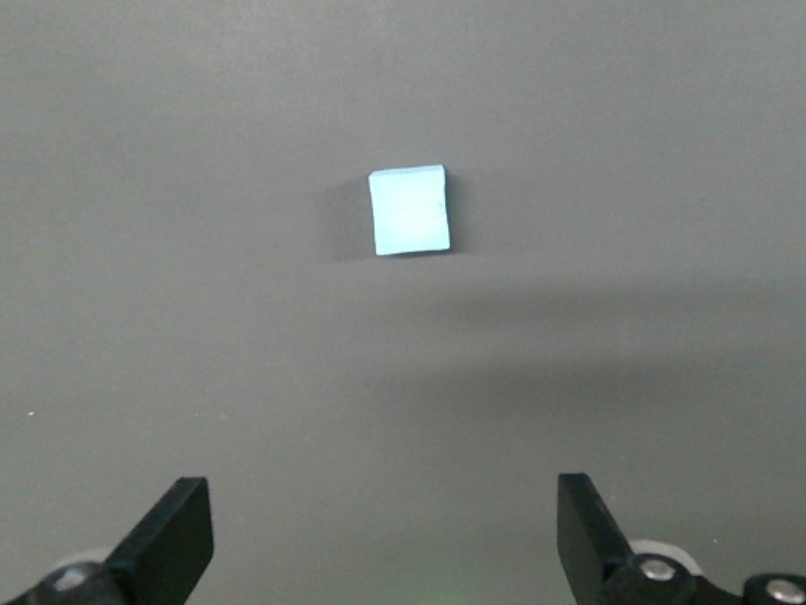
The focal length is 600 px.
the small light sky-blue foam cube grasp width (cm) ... 5.5
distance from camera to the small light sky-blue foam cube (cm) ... 45.5
